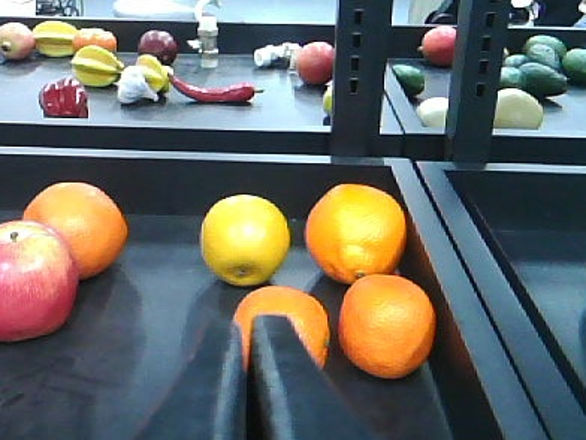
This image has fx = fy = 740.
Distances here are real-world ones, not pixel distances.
Measure the spot at column 289, row 81 to the spot at column 485, row 147, straight line. Reply in plain English.
The segment joining the spot at column 289, row 81 and the spot at column 485, row 147 has a length of 24.7 in.

depth of the spot at column 504, row 93
Reply in plain English.
In camera coordinates, the spot at column 504, row 93 has a depth of 42.3 in.

Find the difference in distance from the camera, the divider wall seen at column 465, row 306 versus the spot at column 289, row 330. Reply in plain English.
Depth-wise, the divider wall seen at column 465, row 306 exceeds the spot at column 289, row 330 by 17.2 in.

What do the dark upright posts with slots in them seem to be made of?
Painted metal

what depth is the red apple seen at column 17, row 282 at
Reply in plain English.
Seen from the camera, the red apple seen at column 17, row 282 lies at a depth of 21.9 in.

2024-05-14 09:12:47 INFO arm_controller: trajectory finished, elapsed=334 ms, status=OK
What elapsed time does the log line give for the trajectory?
The log line gives an elapsed time of 334 ms.

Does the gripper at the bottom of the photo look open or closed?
Closed, or nearly closed

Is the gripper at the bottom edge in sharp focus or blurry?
Blurry

